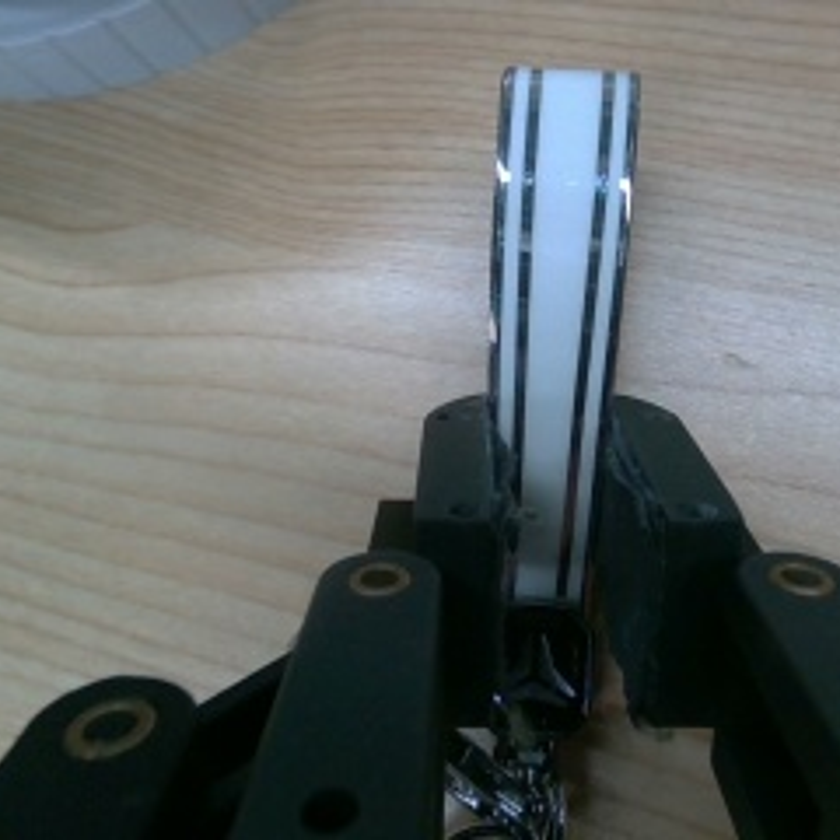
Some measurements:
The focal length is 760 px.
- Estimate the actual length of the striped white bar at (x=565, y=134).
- Best guess, 2.3 inches.
